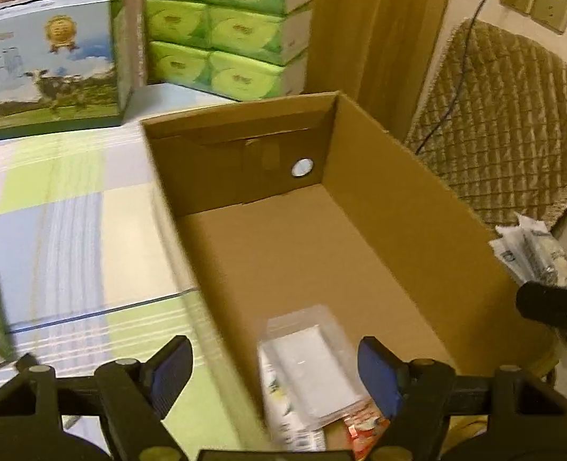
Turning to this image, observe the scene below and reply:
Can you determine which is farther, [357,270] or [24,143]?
[24,143]

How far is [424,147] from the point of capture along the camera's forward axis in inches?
33.60

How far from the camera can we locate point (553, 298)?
0.150 m

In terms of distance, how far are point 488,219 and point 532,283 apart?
63.3cm

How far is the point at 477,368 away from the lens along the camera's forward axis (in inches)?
12.09

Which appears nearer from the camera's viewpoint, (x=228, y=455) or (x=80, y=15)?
(x=228, y=455)

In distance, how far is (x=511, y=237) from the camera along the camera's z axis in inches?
7.16

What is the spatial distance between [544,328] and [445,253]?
0.113 meters

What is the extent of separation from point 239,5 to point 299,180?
0.902 feet

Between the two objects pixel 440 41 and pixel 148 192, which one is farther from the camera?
pixel 440 41

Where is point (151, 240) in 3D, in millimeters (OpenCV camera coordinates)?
(-139, 10, 403)

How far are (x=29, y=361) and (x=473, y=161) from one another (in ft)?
2.640

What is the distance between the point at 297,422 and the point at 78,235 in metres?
0.302

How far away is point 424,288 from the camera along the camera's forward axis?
1.182 feet

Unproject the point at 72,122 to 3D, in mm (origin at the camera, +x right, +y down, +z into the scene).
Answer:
(-313, -165, 520)

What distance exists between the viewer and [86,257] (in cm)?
37.7

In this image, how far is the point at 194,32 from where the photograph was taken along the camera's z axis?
1.846ft

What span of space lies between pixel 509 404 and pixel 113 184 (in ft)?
1.561

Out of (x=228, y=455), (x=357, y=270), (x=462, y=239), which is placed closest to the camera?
(x=228, y=455)

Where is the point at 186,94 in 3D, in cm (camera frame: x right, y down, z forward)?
(-16.3, -23.0, 63.1)

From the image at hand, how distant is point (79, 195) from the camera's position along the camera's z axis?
0.439 metres

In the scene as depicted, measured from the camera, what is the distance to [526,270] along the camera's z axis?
174 mm

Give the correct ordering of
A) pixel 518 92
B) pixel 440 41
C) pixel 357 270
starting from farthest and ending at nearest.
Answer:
1. pixel 440 41
2. pixel 518 92
3. pixel 357 270
